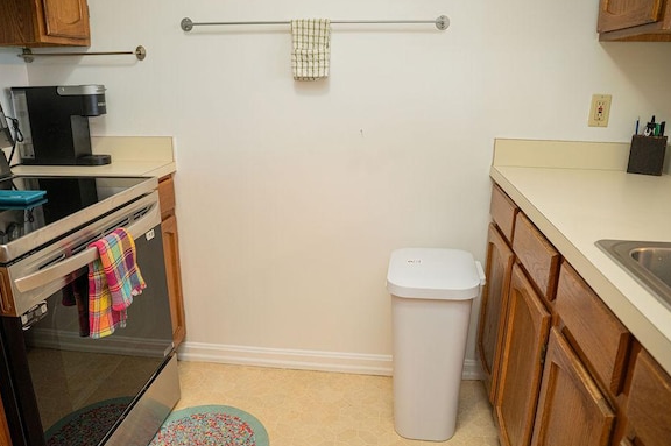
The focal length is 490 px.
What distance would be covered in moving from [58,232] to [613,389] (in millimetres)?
1300

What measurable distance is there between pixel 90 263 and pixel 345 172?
3.55 feet

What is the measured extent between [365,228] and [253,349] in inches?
31.5

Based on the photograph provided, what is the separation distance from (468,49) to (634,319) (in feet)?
4.53

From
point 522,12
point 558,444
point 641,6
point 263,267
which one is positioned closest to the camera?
point 558,444

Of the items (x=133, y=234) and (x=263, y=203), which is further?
(x=263, y=203)

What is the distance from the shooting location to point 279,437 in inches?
73.6

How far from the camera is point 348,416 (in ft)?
6.55

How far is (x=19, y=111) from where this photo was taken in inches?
78.7

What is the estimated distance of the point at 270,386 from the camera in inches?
85.9

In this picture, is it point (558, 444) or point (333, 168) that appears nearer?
point (558, 444)

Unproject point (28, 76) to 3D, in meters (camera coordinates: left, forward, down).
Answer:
(1.34, 2.13, -0.64)

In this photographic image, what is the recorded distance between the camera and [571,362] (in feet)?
3.56

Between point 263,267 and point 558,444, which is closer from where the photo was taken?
point 558,444

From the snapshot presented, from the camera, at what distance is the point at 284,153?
209cm

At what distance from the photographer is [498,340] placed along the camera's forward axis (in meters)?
1.77

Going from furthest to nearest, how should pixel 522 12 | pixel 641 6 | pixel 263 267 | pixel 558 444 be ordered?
pixel 263 267 → pixel 522 12 → pixel 641 6 → pixel 558 444

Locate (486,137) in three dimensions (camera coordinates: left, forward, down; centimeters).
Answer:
(-60, 200, -34)

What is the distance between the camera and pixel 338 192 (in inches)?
83.1

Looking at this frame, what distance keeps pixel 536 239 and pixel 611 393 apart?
0.52m

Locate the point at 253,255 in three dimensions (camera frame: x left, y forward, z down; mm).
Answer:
(373, 2227, 148)

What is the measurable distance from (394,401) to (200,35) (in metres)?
1.65

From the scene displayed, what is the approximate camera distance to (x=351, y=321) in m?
2.26
